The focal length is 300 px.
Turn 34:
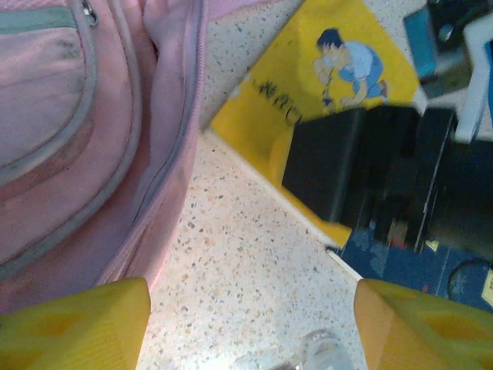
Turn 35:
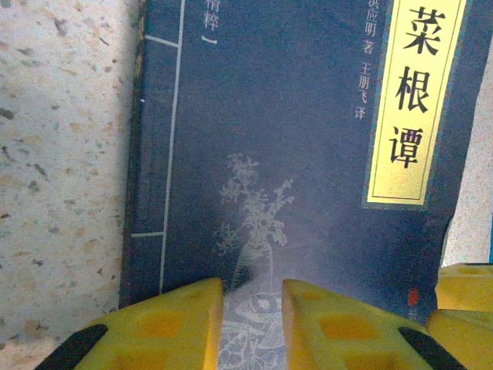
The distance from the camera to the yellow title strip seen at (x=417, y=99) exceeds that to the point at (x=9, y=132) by 2 inches.
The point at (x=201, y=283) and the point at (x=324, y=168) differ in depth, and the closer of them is the point at (x=201, y=283).
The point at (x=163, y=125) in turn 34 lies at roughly 5 inches from the camera.
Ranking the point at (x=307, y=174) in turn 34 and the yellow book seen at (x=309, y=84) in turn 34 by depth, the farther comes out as the yellow book seen at (x=309, y=84) in turn 34.
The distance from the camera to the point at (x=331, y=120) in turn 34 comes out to 6 inches.
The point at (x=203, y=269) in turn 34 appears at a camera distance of 8 inches.
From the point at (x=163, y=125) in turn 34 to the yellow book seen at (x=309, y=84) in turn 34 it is 6 inches.
